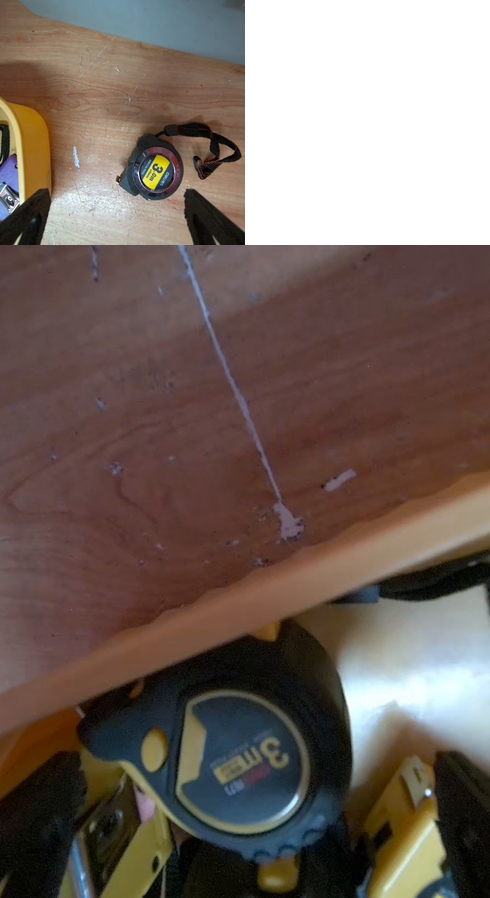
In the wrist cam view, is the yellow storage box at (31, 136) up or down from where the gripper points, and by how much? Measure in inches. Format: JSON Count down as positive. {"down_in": -0.2}
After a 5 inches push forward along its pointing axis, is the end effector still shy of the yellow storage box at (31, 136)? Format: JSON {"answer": false}
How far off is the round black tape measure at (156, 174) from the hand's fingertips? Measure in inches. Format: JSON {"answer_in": 2.4}
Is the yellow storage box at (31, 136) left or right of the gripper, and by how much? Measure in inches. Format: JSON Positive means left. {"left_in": 3.8}
